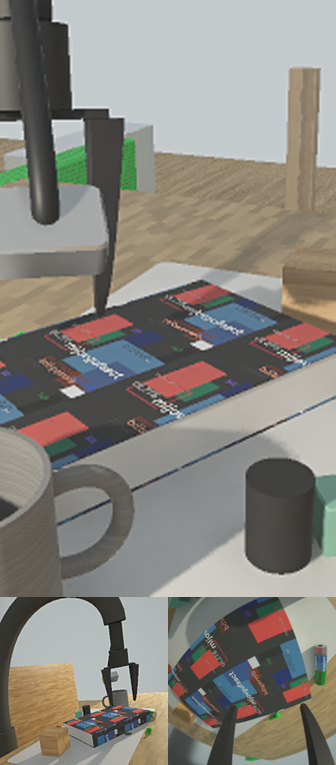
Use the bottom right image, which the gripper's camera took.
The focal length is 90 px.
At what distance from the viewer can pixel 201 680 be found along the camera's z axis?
0.428 ft

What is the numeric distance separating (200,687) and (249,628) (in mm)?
114

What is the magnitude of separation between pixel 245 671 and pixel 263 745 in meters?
0.362

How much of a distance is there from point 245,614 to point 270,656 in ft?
0.178

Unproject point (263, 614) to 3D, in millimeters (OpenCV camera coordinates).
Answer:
(9, -68, 79)

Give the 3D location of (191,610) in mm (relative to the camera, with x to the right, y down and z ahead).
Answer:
(-108, -115, 104)

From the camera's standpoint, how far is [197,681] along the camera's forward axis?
0.132m

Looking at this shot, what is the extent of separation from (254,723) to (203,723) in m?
0.178

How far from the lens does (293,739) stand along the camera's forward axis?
0.299m

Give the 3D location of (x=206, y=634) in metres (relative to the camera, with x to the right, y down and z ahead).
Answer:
(-0.056, -0.055, 0.095)

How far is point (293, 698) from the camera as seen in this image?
0.133 m

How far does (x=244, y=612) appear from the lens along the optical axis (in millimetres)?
80

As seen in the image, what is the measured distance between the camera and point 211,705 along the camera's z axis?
15.8 cm

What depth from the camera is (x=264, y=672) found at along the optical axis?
4.51 inches

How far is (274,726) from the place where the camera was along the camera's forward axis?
0.793 feet

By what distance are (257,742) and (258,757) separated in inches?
12.46

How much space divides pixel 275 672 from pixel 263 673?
0.015 m

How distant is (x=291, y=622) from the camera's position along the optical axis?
10.7 cm
